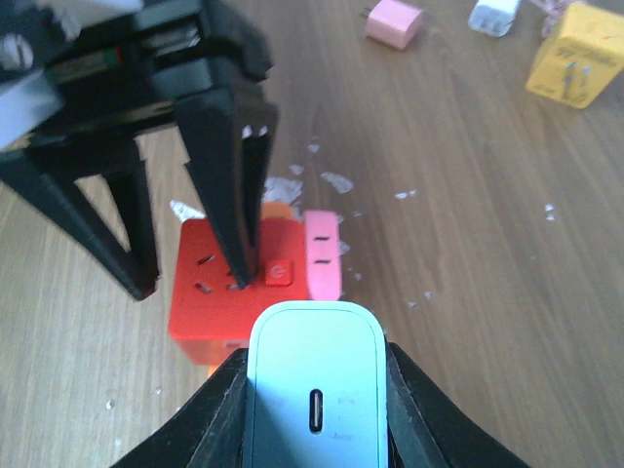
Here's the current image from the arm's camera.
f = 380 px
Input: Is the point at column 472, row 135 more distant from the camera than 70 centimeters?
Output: no
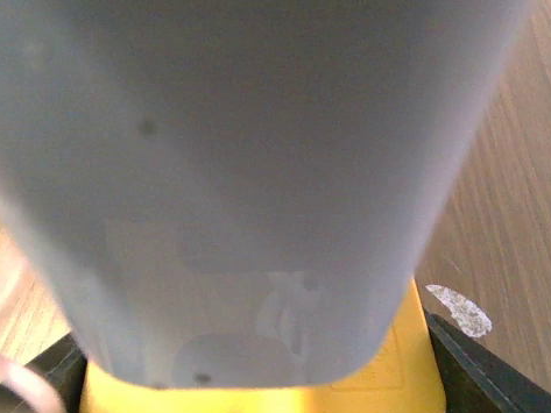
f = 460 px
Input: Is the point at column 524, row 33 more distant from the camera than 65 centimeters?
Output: no
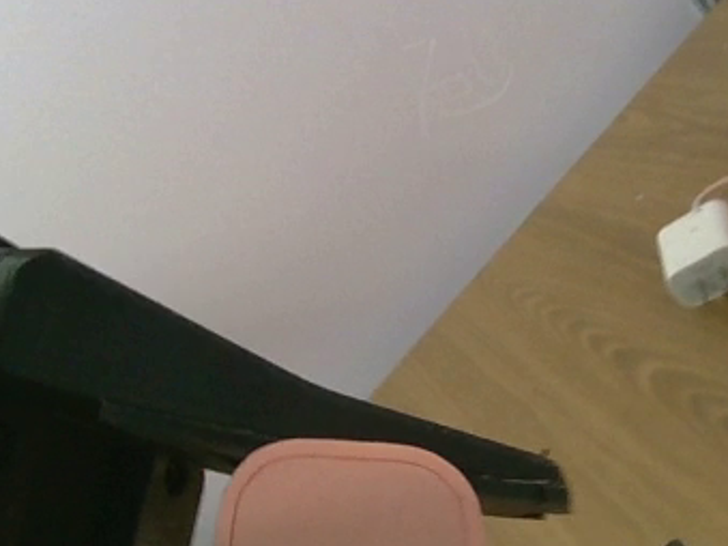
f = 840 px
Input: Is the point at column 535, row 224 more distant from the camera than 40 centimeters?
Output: yes
